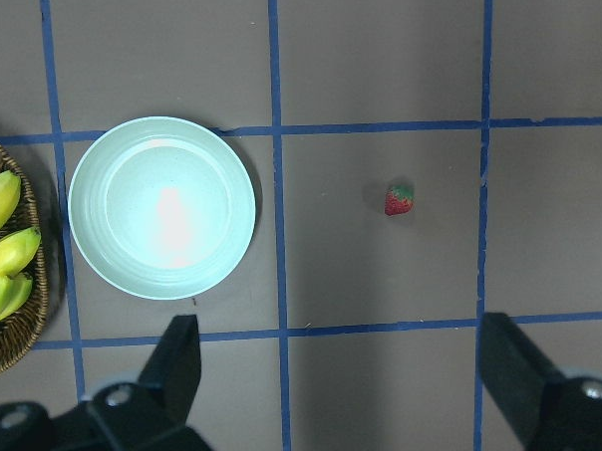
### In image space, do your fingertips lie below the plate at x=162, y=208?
Yes.

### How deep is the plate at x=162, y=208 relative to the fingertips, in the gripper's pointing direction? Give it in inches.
13.8 inches.

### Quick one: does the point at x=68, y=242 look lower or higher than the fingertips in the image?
Higher.

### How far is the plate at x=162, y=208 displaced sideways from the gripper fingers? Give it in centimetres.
17.6 centimetres to the left.

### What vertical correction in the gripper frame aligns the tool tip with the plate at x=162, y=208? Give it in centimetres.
3.3 centimetres down.

